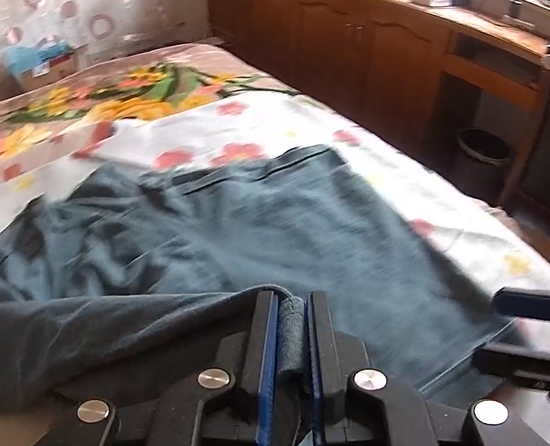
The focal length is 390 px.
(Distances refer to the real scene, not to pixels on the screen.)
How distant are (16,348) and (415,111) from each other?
1444 millimetres

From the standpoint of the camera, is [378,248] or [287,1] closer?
[378,248]

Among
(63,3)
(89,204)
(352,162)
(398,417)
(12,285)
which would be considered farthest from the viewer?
(63,3)

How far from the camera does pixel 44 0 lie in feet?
4.74

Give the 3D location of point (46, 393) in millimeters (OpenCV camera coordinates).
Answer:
(-138, 103, 191)

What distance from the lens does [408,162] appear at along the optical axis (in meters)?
0.38

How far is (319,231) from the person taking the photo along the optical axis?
0.974 feet

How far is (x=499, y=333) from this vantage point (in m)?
0.22

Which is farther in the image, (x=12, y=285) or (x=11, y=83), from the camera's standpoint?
(x=11, y=83)

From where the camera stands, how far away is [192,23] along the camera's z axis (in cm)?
203.5

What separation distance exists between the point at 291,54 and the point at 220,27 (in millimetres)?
603

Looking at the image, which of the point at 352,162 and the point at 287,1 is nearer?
the point at 352,162

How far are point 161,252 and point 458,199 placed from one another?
10.39 inches

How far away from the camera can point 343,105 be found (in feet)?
5.38

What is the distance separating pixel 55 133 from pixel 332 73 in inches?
45.55

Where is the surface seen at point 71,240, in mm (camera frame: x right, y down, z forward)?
(-159, 14, 278)

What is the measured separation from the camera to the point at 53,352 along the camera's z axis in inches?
7.51

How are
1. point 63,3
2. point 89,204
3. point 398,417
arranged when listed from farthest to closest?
point 63,3
point 89,204
point 398,417

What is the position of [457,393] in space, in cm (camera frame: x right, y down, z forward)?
(10.4, 9.9, 19.3)

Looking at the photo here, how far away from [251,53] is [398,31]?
92.1cm

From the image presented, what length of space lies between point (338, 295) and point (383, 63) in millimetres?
1346

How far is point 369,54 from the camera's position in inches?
55.15

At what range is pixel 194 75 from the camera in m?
1.21
